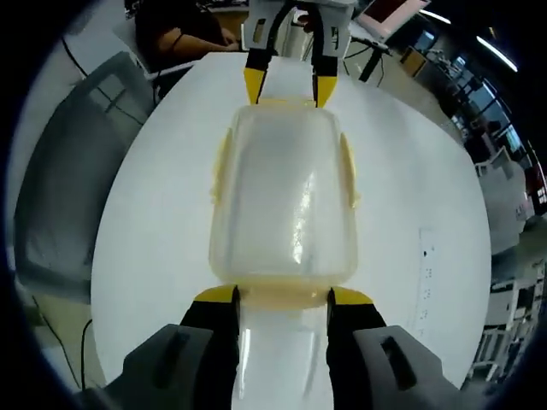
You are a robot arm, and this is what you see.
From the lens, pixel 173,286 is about 18.9 cm away.
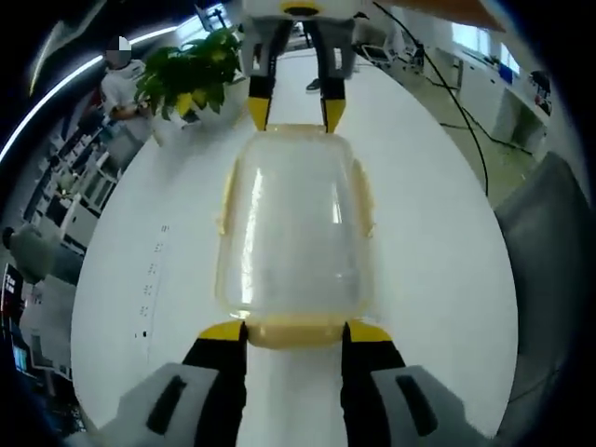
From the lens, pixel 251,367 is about 18.5 cm away.
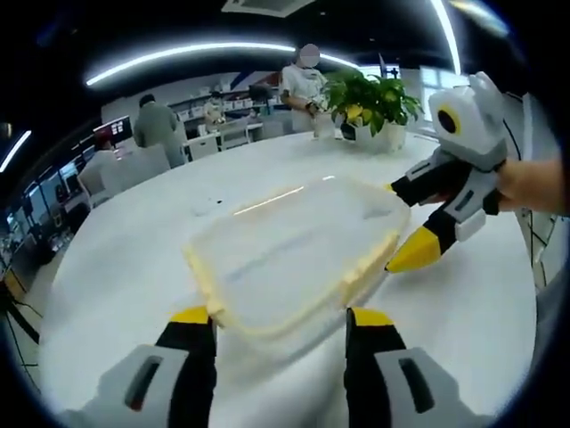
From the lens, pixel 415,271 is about 16.4 cm away.
